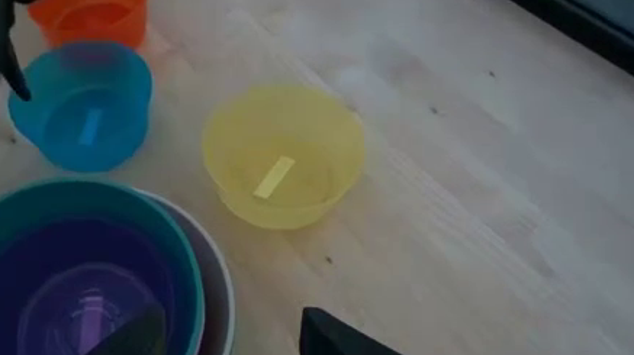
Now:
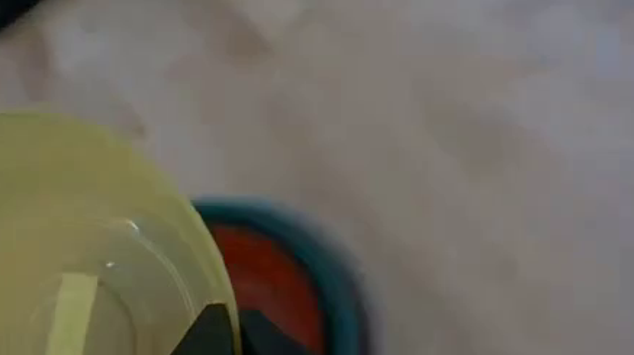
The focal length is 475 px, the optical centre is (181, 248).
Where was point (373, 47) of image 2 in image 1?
[237, 78]
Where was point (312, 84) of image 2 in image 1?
[187, 103]
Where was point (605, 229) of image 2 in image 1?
[411, 224]
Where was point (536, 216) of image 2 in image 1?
[363, 214]
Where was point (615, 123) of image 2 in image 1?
[412, 148]
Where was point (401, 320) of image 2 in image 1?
[263, 299]
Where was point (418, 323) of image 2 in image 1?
[277, 301]
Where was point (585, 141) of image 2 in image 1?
[394, 159]
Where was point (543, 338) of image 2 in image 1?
[373, 308]
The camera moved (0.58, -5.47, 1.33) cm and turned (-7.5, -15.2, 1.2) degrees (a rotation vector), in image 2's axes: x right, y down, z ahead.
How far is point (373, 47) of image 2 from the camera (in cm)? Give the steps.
Same point in image 1: (237, 78)
Lens distortion: small
Corrected for the turn = (237, 78) rotated by (7.5, 15.2, -1.2) degrees = (375, -15)
Parallax in y = -15 − 47 = -62 px
Pixels from centre = -15 − 248 = -263 px
Depth = (focal length × move down − pixels from centre × move ahead) ÷ parallax = (475 × (-5.47) − (-263) × 1.33) ÷ (-62) = (-2598.25 − (-349.79)) ÷ (-62) = -2248.46 ÷ (-62) = 36.3 cm
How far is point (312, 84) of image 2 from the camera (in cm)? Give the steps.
Same point in image 1: (187, 103)
Lens distortion: small
Corrected for the turn = (187, 103) rotated by (7.5, 15.2, -1.2) degrees = (316, 22)
Parallax in y = 22 − 84 = -62 px
Pixels from centre = 22 − 248 = -226 px
Depth = (focal length × move down − pixels from centre × move ahead) ÷ parallax = (475 × (-5.47) − (-226) × 1.33) ÷ (-62) = (-2598.25 − (-300.58)) ÷ (-62) = -2297.67 ÷ (-62) = 37.1 cm
